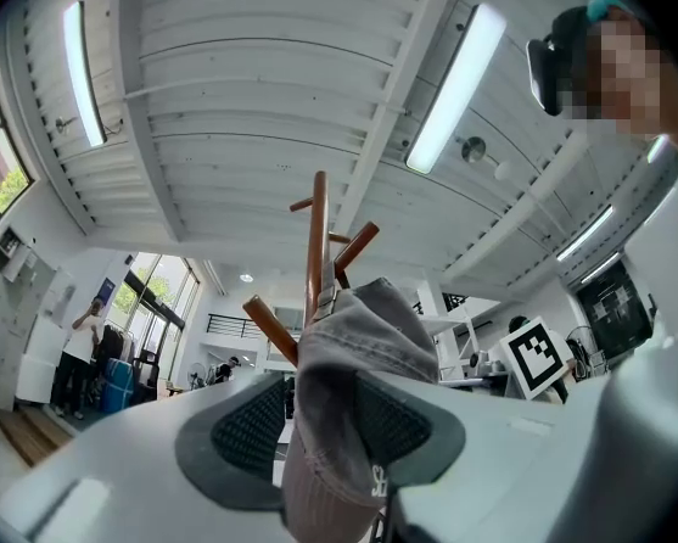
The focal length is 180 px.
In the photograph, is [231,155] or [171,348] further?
[171,348]

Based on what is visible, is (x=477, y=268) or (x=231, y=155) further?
(x=477, y=268)

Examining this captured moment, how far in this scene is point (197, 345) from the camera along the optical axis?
509.6cm

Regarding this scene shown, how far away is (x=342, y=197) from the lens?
1751mm

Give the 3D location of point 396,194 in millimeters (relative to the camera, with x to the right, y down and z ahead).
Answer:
(570, -766, 1736)

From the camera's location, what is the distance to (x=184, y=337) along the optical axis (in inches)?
180.02

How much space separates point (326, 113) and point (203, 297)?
6.722 meters

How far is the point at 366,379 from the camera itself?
3.18 inches

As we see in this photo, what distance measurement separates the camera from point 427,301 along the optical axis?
2.567m

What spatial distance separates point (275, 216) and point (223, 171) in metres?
0.698

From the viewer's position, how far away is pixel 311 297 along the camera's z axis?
0.216 m

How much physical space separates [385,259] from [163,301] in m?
5.564

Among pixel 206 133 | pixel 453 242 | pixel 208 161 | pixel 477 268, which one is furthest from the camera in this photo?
pixel 477 268

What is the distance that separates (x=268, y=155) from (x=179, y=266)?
16.736ft

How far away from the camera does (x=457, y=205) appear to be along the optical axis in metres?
1.811

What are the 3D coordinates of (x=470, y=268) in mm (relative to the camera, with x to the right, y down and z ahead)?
(1965, -63, 2472)

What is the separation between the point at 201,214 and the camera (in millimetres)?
1733

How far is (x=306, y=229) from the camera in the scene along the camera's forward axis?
6.774 ft

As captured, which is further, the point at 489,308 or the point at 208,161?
the point at 489,308

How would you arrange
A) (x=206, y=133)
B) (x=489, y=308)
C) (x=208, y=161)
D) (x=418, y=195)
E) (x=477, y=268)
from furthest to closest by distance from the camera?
(x=489, y=308), (x=477, y=268), (x=418, y=195), (x=208, y=161), (x=206, y=133)

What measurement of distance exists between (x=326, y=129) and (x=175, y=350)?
694.5cm

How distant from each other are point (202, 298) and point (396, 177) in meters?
6.780

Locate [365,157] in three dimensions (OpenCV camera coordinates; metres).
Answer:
(0.217, -0.885, 1.315)
